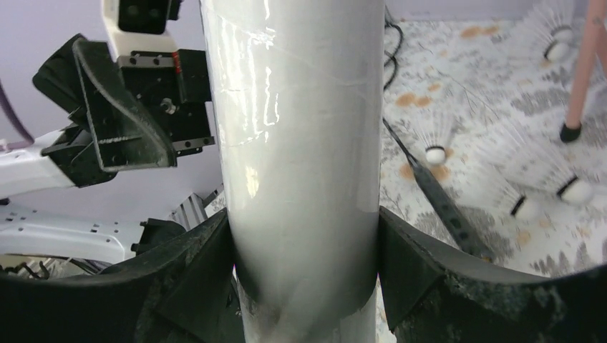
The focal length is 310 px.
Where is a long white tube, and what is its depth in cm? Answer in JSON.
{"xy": [295, 50], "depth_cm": 8.1}
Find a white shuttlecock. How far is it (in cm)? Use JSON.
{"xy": [532, 164], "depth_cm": 37.4}
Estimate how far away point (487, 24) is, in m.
0.609
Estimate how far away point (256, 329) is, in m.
0.119
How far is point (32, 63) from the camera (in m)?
0.584
